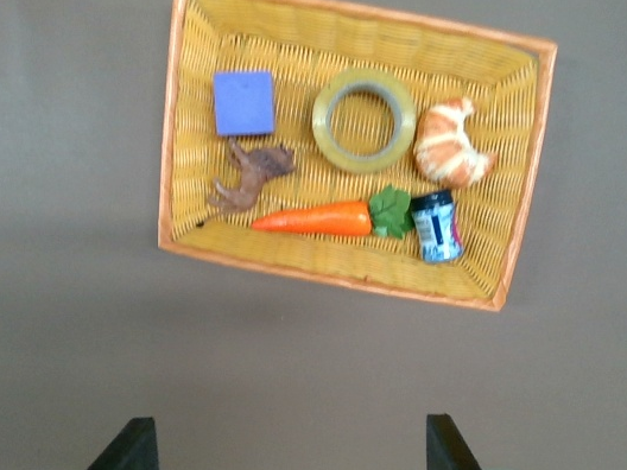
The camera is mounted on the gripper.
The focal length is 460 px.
Query: If the croissant were slid right in the camera's view with the gripper held still, would the two get closer?
A. yes
B. no
Result: B
Query: To put a marker next to the croissant on the side nearest the purple block at (242, 93), should it go on the left or right of the croissant in the photo?
A. left
B. right
Result: A
Query: To extend this photo's scene beyond the purple block at (242, 93), continuing away from the gripper, should I add canvas on the right or left edge?
A. right
B. left
Result: B
